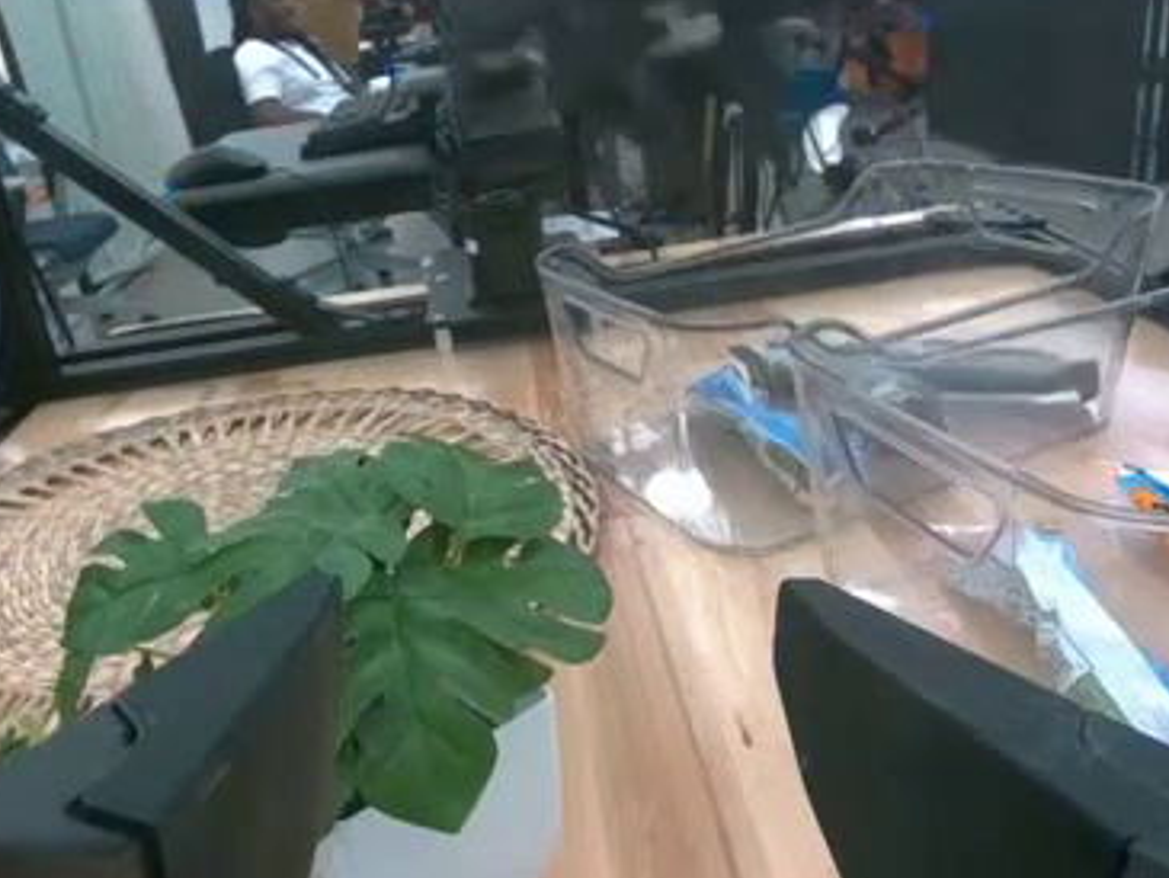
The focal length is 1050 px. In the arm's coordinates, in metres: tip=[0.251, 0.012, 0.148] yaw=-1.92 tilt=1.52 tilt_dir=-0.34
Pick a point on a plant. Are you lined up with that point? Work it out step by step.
Plant: pixel (478, 600)
Going straight down, the gripper lands: below the picture
Gap right in the picture ≈ -0.015 m
Gap up in the picture ≈ 0.103 m
Picture right, in the arm's axes = (cos(yaw), sin(yaw)) = (cos(-1.92), sin(-1.92)) = (-0.342, -0.940)
Picture up, in the arm's axes = (-sin(yaw), cos(yaw)) = (0.940, -0.342)
Move = gap right × picture right + gap up × picture up = -0.015 × (-0.342, -0.940) + 0.103 × (0.940, -0.342) = (0.102, -0.021) m
Target = tip + move = (0.251, 0.012) + (0.102, -0.021) = (0.353, -0.009) m
Length of the move = √(0.102² + (-0.021)²) = 0.104 m
Lined up (within 0.02 m)? 0.104 ≥ 0.02, so no
